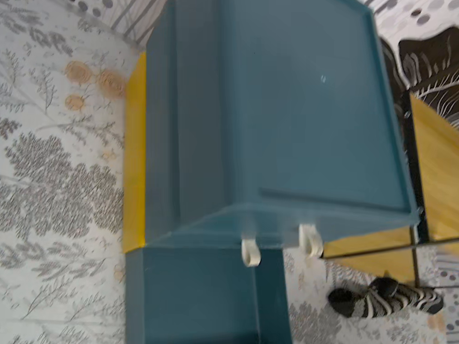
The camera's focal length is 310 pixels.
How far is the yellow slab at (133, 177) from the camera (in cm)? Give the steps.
True size ≈ 20.6 cm
Edges: (133, 249), (135, 68)
Size in pixels = √((135 - 133)² + (249 - 68)²) = 181 px
Depth = focal length · true size / size in pixels = 310 · 20.6 / 181 = 35.3 cm
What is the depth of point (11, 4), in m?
0.350
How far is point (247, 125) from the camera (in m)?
0.183
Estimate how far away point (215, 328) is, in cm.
38.4
